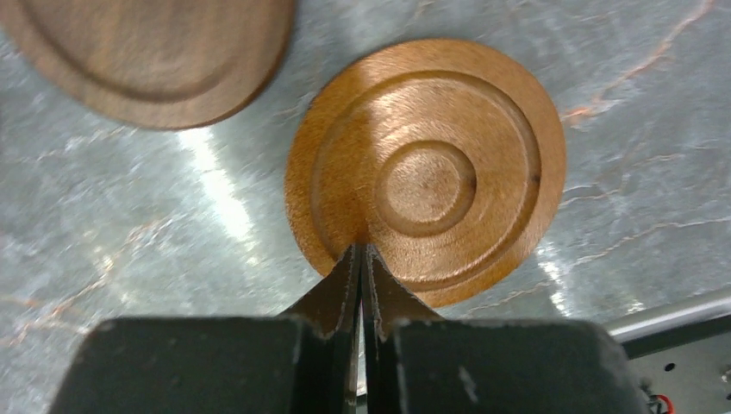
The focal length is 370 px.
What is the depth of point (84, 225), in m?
0.140
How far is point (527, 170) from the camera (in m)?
0.146
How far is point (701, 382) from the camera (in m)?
0.208
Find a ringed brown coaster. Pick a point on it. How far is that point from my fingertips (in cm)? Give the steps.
Where the fingertips would meet: at (360, 251), depth ≈ 14.9 cm
Ringed brown coaster: at (427, 163), depth ≈ 14.4 cm
Ahead = object depth − fingertip depth = 14.4 − 14.9 = -0.5 cm
Right of the fingertips ≈ 2.6 cm
Down from the fingertips ≈ -3.4 cm
Straight-line distance = √(ahead² + right² + down²) = √((-0.5)² + 2.6² + (-3.4)²) = 4.3 cm
